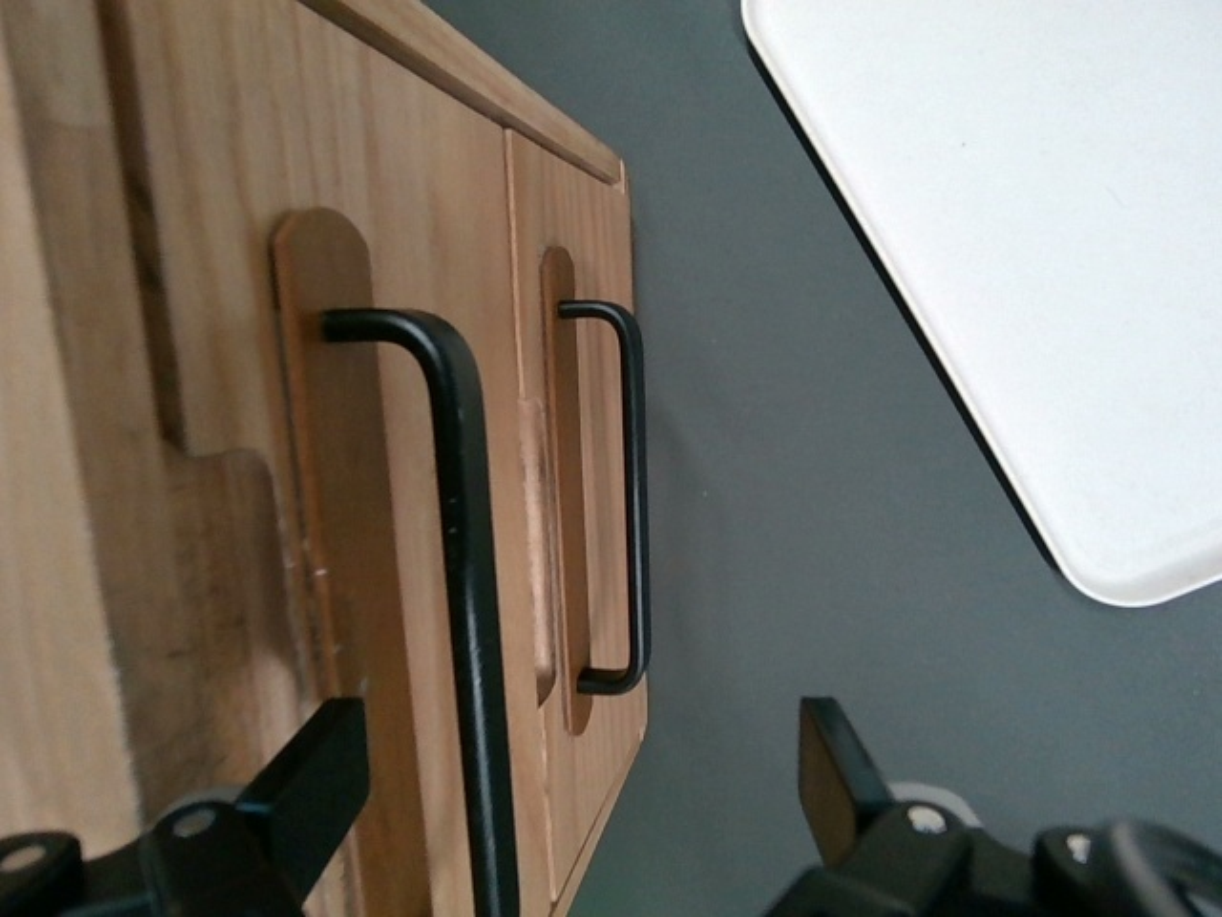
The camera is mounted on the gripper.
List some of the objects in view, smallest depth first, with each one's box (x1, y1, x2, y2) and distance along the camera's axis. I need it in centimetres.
- wooden cabinet: [0, 0, 645, 917]; 13.1 cm
- white tray: [743, 0, 1222, 606]; 35.3 cm

